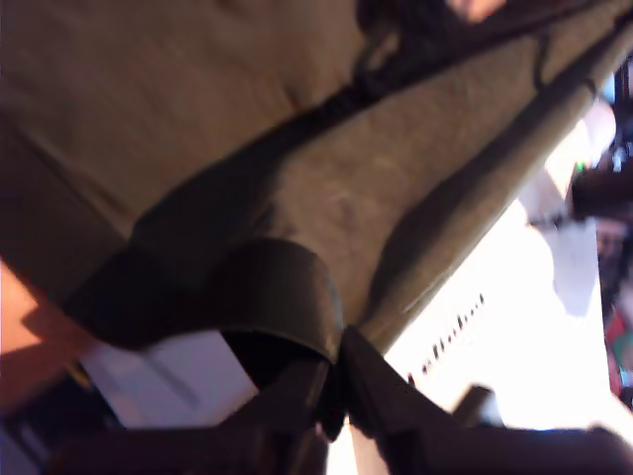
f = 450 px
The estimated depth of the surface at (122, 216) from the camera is 19 cm.
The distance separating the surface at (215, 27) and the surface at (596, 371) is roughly 69 cm.
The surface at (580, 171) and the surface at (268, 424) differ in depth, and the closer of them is the surface at (268, 424).
